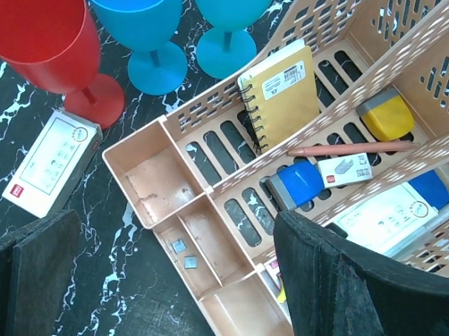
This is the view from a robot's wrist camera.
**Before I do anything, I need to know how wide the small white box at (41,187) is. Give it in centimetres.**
6.1 cm

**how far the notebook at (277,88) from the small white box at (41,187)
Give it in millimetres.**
266 mm

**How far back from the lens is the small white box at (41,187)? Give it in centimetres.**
37.4 cm

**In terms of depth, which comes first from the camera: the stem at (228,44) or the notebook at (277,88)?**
the notebook

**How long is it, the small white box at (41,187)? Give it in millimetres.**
115 mm

